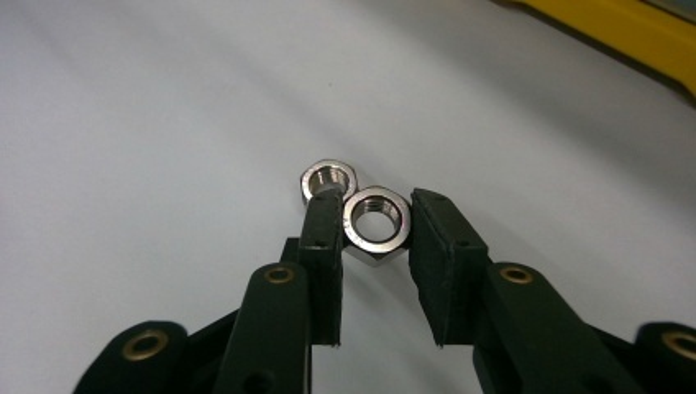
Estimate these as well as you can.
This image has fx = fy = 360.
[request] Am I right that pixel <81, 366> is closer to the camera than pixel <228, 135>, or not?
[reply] yes
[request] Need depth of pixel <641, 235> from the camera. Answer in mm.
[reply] 127mm
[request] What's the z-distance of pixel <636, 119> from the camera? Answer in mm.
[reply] 150mm
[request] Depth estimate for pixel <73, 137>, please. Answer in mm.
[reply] 154mm
